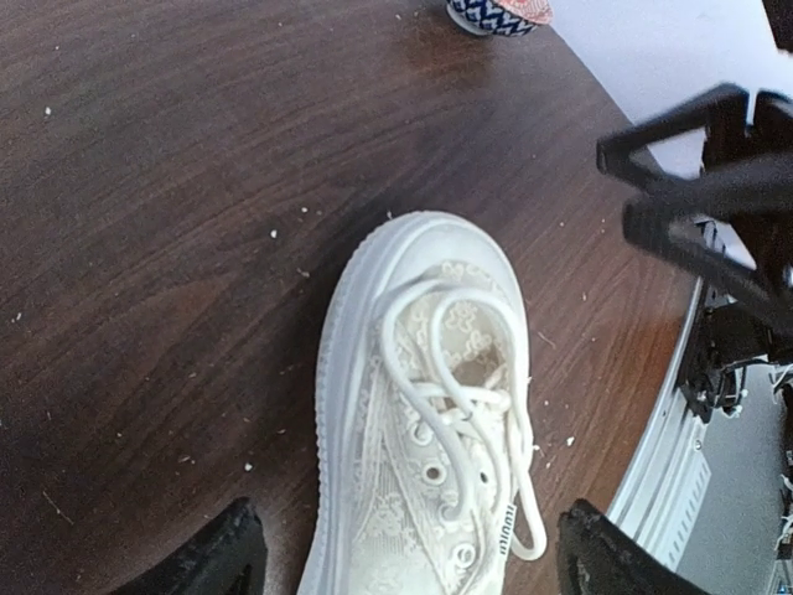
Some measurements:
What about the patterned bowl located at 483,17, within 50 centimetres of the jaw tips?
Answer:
yes
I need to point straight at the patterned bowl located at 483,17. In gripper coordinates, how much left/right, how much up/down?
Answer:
right by 5.9 centimetres and up by 18.9 centimetres
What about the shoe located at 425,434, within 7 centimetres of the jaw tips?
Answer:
yes
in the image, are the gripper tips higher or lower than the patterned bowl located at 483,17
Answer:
lower
